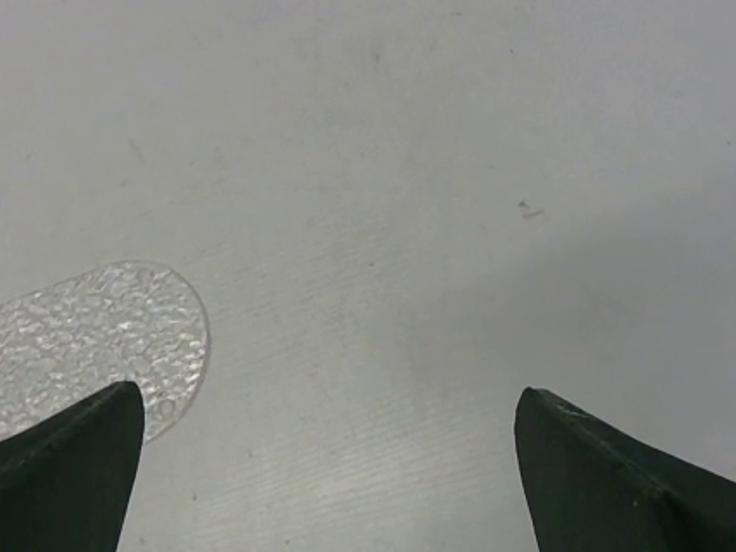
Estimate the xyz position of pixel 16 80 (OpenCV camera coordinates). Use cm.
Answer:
(-25.8, -14.3, 49.3)

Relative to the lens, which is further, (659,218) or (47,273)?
(47,273)

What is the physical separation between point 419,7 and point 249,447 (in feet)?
0.928

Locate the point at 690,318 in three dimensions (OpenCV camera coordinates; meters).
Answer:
(0.155, 0.021, 0.330)

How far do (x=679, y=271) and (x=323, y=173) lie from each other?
0.200 m

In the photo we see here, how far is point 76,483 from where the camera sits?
0.353 feet

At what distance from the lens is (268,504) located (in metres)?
0.346

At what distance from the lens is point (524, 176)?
0.375 meters

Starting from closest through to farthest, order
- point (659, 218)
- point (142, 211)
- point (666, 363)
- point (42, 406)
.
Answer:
point (666, 363)
point (659, 218)
point (42, 406)
point (142, 211)

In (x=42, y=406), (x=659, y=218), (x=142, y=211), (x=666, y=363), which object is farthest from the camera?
(x=142, y=211)

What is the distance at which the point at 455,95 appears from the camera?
0.401m

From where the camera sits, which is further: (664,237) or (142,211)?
(142,211)

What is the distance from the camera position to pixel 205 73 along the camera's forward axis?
0.451 m

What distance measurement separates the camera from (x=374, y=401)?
0.352 metres

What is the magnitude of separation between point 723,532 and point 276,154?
14.66 inches

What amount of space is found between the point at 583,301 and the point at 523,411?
213mm

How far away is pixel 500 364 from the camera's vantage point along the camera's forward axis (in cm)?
34.3

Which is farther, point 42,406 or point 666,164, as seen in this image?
point 42,406

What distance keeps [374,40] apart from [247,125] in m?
0.095

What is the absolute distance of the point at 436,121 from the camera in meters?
0.398

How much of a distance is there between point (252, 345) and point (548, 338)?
0.523ft

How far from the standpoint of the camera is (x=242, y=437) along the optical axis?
36.1 centimetres

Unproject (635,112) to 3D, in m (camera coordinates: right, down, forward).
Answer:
(0.142, -0.087, 0.372)
